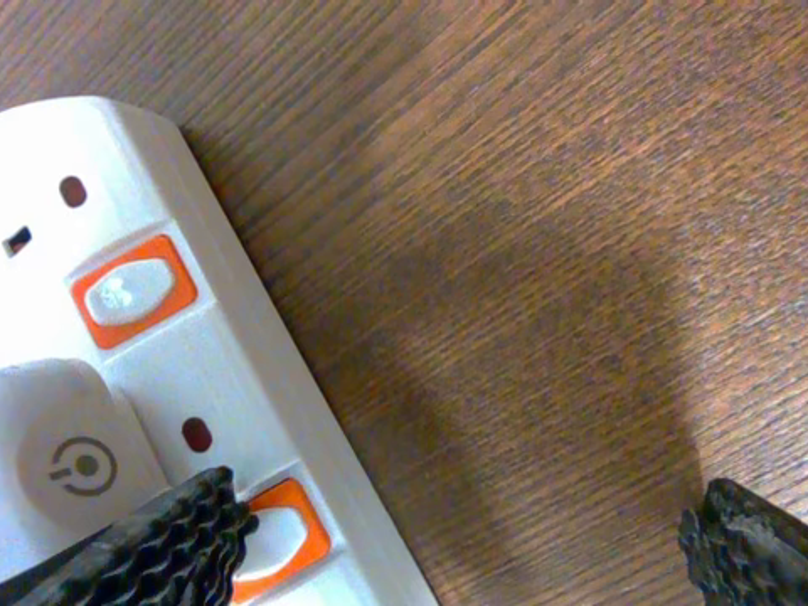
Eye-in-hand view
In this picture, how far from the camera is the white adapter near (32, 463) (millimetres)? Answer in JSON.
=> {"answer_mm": 76}
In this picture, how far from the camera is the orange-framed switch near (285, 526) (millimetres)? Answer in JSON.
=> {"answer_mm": 101}
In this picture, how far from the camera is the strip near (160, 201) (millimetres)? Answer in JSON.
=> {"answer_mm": 108}
